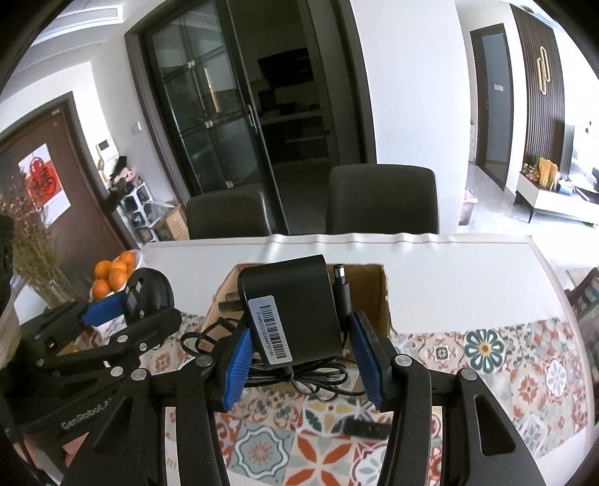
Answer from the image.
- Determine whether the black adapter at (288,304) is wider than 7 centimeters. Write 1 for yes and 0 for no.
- 0
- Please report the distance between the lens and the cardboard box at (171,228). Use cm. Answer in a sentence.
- Seen from the camera, the cardboard box at (171,228) lies at a depth of 173.7 centimeters.
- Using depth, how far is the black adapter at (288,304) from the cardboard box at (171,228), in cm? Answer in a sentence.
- The real-world distance between the black adapter at (288,304) and the cardboard box at (171,228) is approximately 199.6 centimeters.
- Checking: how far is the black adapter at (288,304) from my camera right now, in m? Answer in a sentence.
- The black adapter at (288,304) is at a depth of 0.102 meters.
